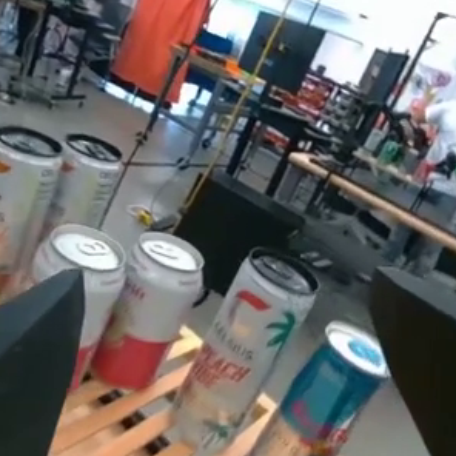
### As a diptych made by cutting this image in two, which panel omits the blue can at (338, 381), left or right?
Left

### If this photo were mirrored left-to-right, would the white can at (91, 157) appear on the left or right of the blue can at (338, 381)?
Right

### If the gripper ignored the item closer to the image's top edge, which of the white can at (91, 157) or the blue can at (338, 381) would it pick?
The blue can

